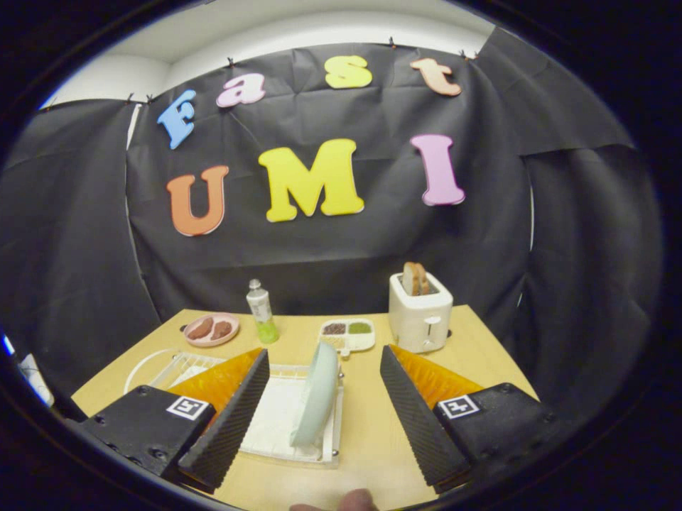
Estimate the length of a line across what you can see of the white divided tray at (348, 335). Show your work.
Real span ≈ 14.6 cm
Opposite edges: (322, 339), (375, 335)
Span in the image = √((375 − 322)² + (339 − 335)²) = 53 px
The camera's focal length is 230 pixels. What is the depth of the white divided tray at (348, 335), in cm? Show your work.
Distance = focal length × real span ÷ span in the image = 230 × 14.6 ÷ 53 = 63.4 cm
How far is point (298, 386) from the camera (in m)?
0.413
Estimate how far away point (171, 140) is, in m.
0.662
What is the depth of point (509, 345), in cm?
76.3
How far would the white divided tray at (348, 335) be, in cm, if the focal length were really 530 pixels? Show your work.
Distance = focal length × real span ÷ span in the image = 530 × 14.6 ÷ 53 = 146.0 cm
